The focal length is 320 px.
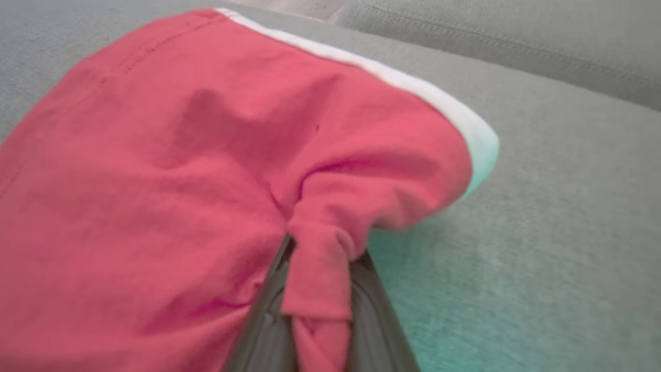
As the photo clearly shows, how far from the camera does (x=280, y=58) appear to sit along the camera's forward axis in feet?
0.396

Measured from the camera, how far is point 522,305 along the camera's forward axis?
11.1 cm

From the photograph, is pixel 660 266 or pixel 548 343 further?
pixel 660 266

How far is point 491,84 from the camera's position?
0.216 meters

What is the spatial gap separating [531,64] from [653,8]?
18.8cm

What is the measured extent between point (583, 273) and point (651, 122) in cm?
16.1

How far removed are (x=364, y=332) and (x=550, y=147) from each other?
16.0 cm

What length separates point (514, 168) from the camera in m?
0.155

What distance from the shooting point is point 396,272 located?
0.115m

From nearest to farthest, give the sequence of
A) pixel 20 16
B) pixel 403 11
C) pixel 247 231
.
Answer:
pixel 247 231 < pixel 20 16 < pixel 403 11

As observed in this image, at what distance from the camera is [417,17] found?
0.380 meters

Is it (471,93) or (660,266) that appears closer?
(660,266)

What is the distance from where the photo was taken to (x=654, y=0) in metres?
0.394

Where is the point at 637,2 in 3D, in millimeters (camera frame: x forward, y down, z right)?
(382, -219, 368)

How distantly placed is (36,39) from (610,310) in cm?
35.8

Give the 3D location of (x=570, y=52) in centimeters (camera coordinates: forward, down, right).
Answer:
(34.3, -14.1, 25.3)

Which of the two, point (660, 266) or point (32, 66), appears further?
point (32, 66)

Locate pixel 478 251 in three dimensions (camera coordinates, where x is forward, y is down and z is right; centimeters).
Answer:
(12.3, 2.5, 5.7)

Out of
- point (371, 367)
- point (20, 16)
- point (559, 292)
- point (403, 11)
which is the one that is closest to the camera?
point (371, 367)

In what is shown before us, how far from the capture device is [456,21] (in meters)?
0.370

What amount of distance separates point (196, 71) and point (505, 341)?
0.140 m

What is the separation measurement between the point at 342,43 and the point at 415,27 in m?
0.180

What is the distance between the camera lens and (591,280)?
0.119 meters
